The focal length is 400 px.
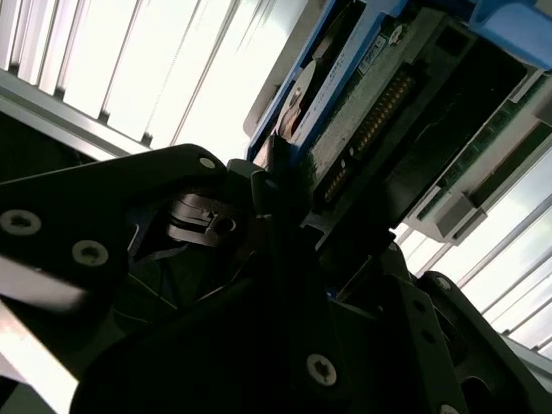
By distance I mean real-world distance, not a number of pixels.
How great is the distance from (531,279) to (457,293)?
0.311 meters

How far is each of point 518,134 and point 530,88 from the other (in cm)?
4.6

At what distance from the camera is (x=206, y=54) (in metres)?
0.299

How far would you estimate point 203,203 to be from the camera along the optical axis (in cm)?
10.7

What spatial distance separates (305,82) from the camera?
0.597 ft

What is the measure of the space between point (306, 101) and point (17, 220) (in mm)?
128

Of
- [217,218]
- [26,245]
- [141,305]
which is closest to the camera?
[26,245]

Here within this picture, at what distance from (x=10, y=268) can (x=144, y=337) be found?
24 mm

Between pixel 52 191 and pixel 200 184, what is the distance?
0.121 feet

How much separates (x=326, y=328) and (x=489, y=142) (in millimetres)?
259

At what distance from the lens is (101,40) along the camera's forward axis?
0.300 meters

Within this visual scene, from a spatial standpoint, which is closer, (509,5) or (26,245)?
(26,245)

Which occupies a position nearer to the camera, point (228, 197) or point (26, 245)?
point (26, 245)

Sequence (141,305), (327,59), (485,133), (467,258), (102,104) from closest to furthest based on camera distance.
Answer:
(327,59) < (485,133) < (102,104) < (467,258) < (141,305)

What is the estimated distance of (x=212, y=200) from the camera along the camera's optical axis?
10.8cm

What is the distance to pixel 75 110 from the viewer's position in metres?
0.328

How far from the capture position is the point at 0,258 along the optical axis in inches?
2.45

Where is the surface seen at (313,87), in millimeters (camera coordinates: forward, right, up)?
(172, 16, 52)

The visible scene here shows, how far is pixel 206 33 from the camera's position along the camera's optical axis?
0.291 m

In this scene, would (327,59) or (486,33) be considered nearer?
(486,33)

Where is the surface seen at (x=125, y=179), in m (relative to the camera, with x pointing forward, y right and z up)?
(0.091, -0.035, 0.006)

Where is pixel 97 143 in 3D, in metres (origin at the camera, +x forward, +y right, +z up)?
(0.343, -0.156, 0.056)

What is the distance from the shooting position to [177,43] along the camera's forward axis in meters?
0.297
